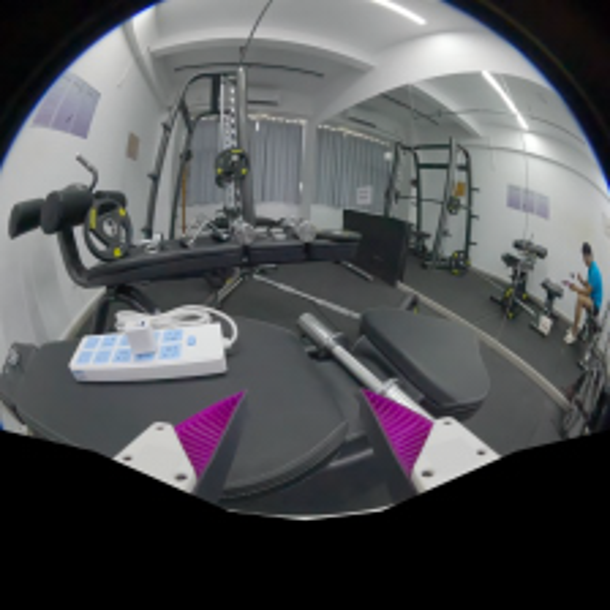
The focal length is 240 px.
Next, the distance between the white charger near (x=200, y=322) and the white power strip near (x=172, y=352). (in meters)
That's roughly 0.088 meters.
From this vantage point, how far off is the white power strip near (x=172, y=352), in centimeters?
Roughly 30.7 centimeters.
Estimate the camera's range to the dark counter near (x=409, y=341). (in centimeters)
Its depth is about 44.2 centimeters.
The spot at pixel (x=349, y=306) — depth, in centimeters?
It's roughly 187.0 centimeters from the lens.
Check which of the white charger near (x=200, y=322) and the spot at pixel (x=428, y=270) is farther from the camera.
The spot at pixel (x=428, y=270), by depth.
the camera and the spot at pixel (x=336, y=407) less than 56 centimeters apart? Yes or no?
Yes.
